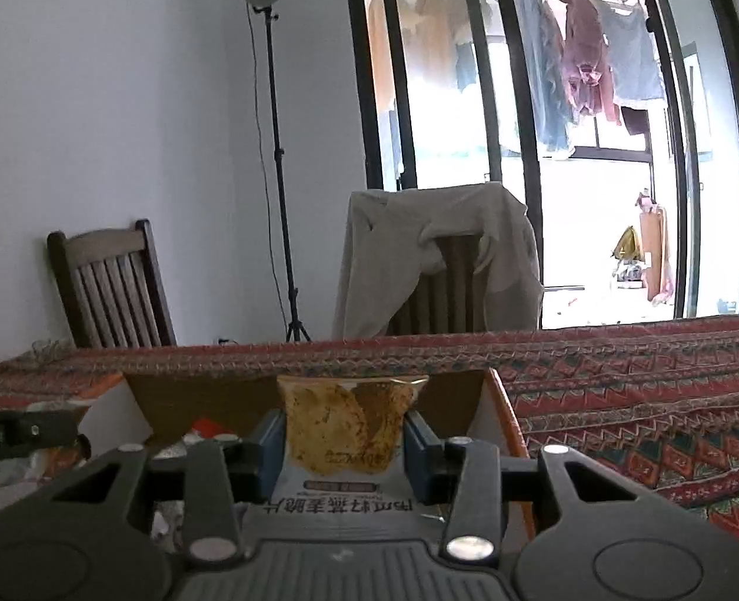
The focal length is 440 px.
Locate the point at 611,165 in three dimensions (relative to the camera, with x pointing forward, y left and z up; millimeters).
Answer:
(3227, -2084, 1172)

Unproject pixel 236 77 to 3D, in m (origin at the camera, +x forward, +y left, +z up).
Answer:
(1.742, 0.590, 1.022)

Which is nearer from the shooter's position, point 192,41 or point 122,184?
point 122,184

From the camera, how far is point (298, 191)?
1857 mm

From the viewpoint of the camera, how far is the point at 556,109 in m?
2.204

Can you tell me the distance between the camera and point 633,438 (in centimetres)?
31.2

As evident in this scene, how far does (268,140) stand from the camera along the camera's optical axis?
1723mm

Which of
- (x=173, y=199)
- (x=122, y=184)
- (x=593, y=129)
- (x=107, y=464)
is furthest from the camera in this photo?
(x=593, y=129)

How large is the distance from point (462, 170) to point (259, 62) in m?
1.055

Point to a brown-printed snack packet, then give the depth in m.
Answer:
[343,422], 0.129 m

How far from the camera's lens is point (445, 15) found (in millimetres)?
2069

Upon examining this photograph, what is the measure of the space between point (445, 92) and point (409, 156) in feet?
1.320

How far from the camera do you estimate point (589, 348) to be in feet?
1.724

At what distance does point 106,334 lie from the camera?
0.895m

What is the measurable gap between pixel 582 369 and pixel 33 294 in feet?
3.225

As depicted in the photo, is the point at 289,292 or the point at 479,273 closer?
the point at 479,273

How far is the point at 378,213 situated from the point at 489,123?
1.096 metres

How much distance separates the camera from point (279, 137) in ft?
5.937
